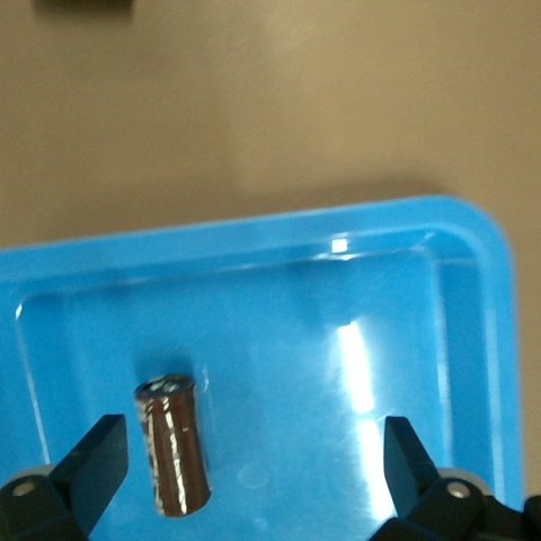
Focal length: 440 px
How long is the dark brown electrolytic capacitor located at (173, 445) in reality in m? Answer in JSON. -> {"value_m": 0.066}
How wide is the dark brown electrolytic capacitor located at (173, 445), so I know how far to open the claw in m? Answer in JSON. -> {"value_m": 0.025}
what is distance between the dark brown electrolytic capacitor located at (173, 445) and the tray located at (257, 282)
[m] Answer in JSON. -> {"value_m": 0.087}
